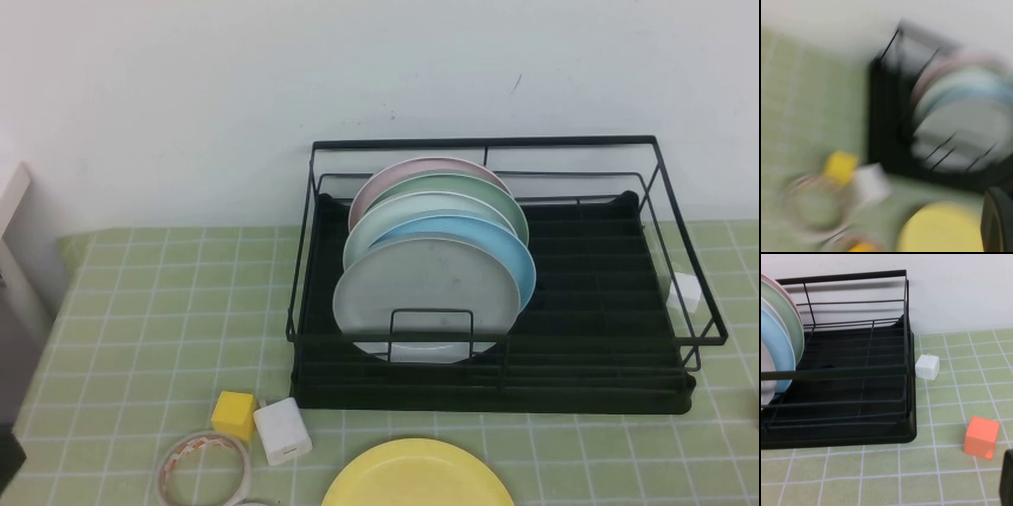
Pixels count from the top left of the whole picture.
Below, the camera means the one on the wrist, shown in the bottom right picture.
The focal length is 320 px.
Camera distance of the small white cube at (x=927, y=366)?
Approximately 22.1 inches
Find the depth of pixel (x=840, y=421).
Approximately 19.4 inches
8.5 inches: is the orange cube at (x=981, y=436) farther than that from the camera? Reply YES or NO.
YES
